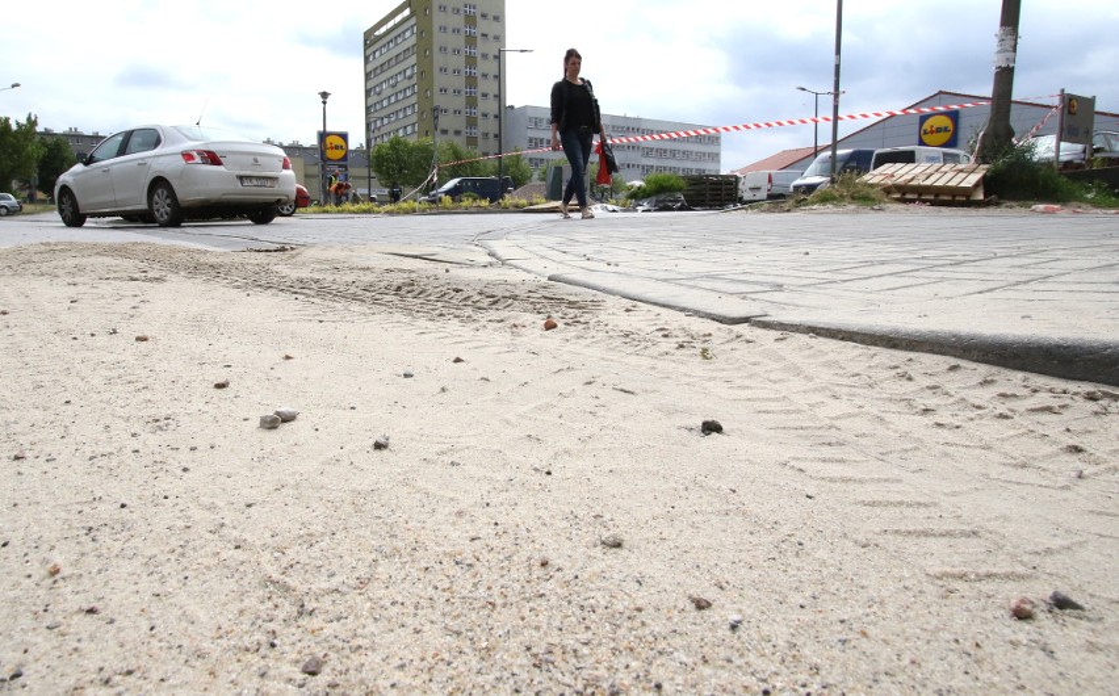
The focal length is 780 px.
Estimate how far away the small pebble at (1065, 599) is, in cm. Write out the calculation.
Endpoints: (1051, 592), (1085, 610)
True size ~ 6.3 cm
Size in pixels = sqrt((1085 - 1051)**2 + (610 - 592)**2) = 38 px
Distance = focal length * true size / size in pixels = 780 * 6.3 / 38 = 129.3 cm
